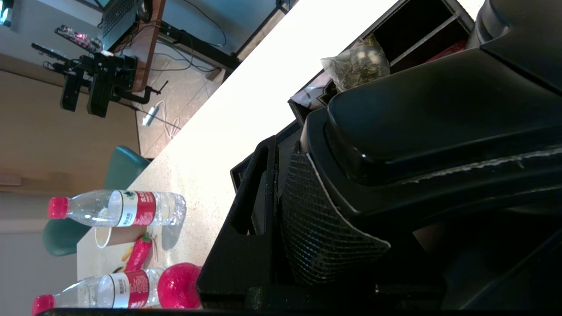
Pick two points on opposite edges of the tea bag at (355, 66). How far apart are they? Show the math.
True size ≈ 4.8 cm
Endpoints: (331, 77), (384, 54)
Apparent size = √((384 - 331)² + (77 - 54)²) = 58 px
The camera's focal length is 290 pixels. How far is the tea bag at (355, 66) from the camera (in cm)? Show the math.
Depth = focal length · true size / apparent size = 290 · 4.8 / 58 = 24.0 cm
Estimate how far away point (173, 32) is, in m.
1.211
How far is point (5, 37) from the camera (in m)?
2.426
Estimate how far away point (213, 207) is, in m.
0.517
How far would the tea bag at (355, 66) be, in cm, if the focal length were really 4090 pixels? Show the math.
Depth = focal length · true size / apparent size = 4090 · 4.8 / 58 = 338.5 cm
